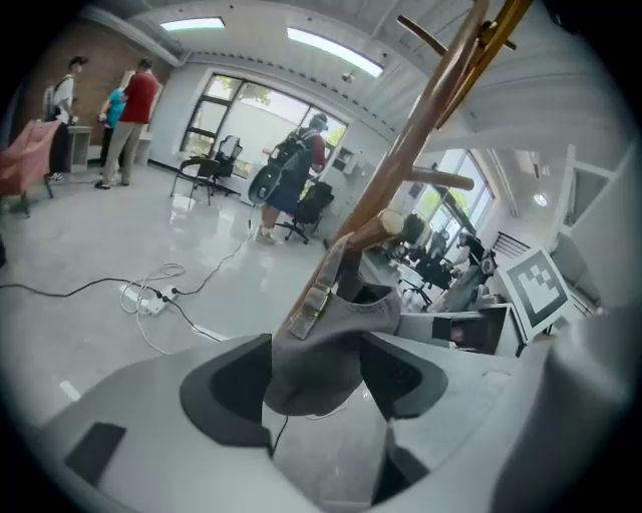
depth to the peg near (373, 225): 0.3 feet
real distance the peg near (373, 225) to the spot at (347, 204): 9.9 feet
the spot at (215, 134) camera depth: 7.8 feet
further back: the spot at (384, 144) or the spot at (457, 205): the spot at (457, 205)
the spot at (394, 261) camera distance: 11.7 feet
